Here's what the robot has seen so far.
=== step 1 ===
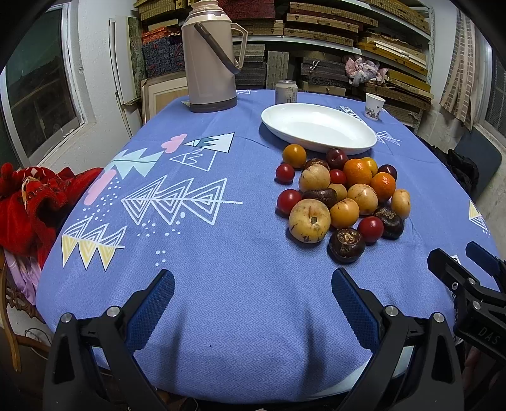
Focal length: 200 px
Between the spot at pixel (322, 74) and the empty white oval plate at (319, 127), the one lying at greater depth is the spot at pixel (322, 74).
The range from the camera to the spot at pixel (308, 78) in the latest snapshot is 47 in.
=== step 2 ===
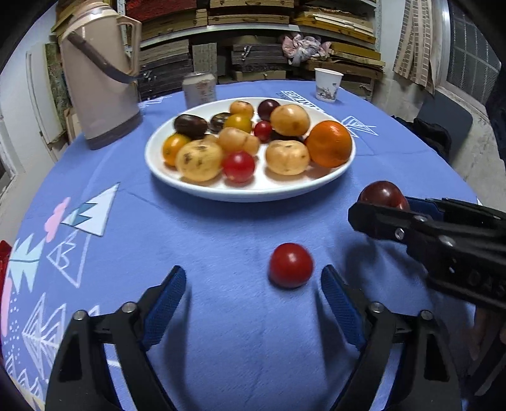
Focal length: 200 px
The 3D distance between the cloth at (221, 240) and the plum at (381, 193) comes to 5 in.
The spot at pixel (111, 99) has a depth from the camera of 10 in.
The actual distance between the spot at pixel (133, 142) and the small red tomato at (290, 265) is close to 14 in.
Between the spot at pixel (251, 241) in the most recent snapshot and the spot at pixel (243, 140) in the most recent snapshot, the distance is 4 in.
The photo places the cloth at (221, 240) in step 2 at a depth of 6 in.
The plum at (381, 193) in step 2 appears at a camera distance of 4 in.
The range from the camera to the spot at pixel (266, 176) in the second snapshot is 8 in.
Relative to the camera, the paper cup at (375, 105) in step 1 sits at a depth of 19 in.
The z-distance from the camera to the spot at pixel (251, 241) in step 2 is 6 in.
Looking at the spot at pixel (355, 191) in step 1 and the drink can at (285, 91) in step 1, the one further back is the drink can at (285, 91) in step 1.
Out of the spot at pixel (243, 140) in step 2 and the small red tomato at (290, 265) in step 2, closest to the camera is the small red tomato at (290, 265) in step 2.
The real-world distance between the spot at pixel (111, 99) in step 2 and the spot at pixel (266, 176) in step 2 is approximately 14 in.
